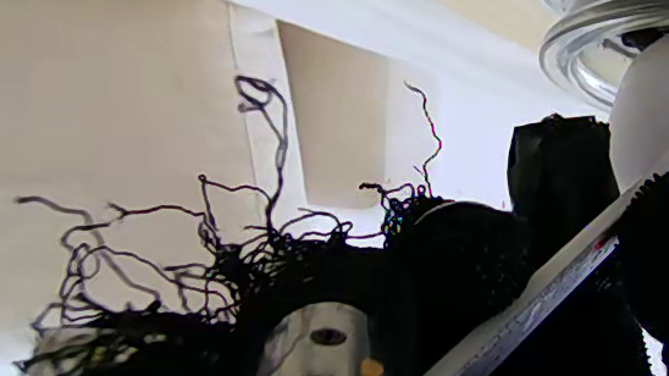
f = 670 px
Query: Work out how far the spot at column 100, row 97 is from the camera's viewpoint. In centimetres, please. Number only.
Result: 38.6
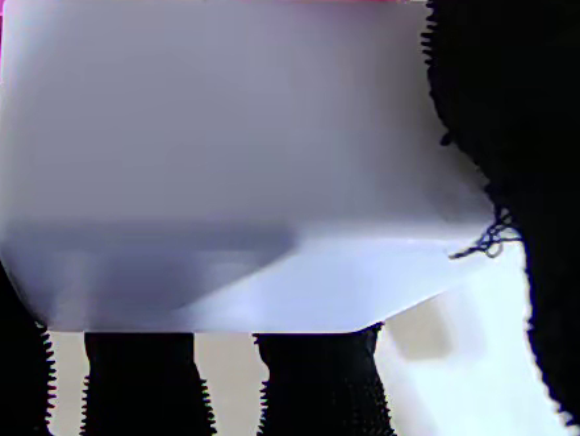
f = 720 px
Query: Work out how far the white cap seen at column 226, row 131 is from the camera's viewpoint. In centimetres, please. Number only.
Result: 9.0
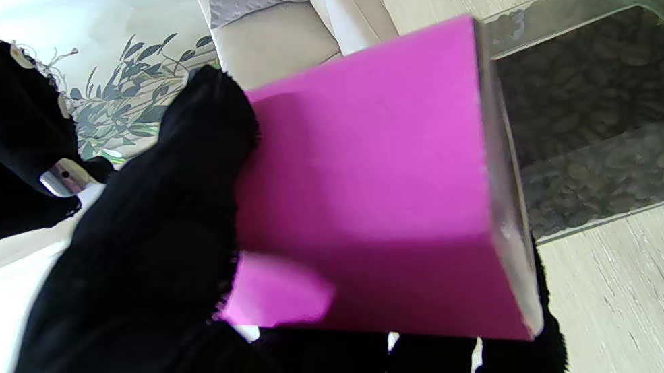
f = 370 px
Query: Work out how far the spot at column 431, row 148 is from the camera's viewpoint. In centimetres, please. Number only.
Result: 7.4
